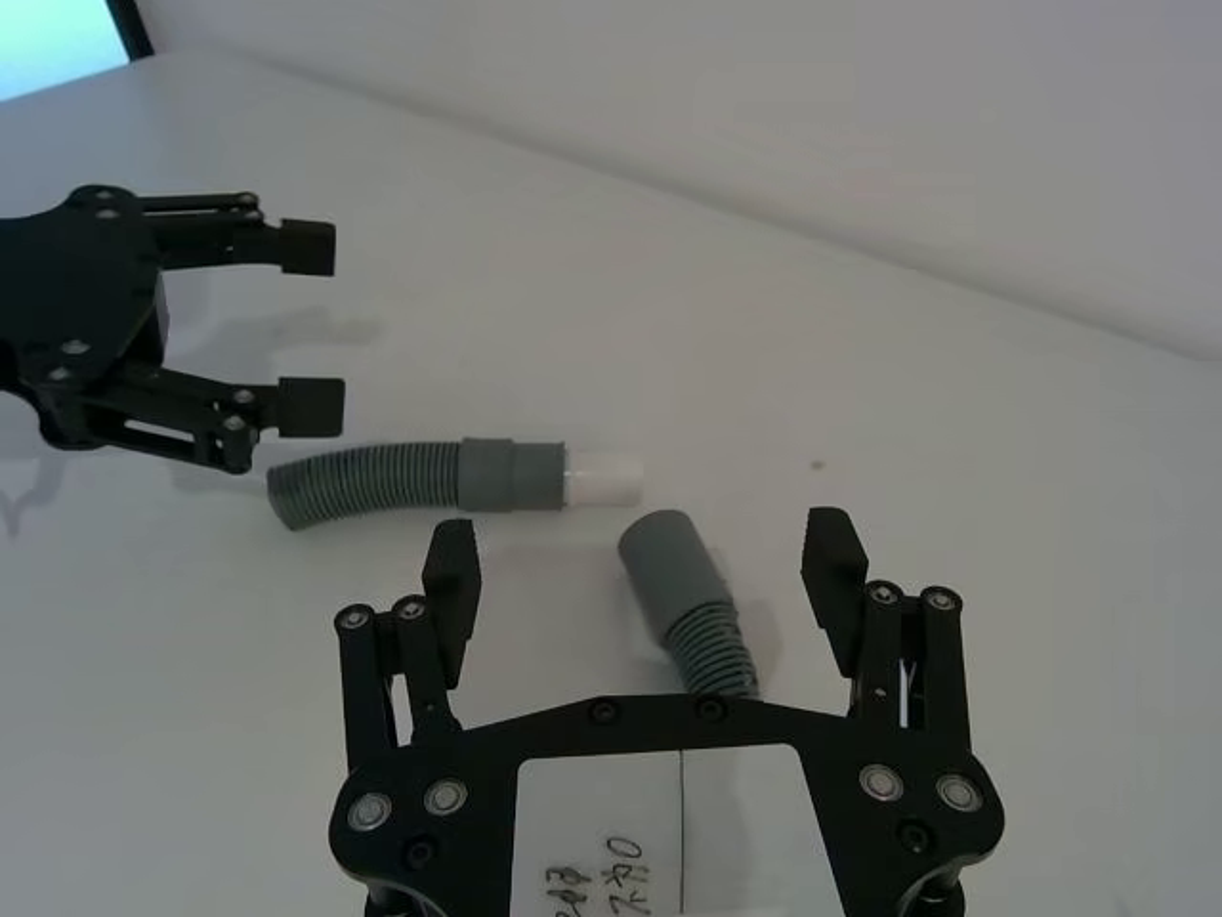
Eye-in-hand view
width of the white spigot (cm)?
2.0

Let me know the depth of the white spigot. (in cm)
27.4

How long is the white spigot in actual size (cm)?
2.8

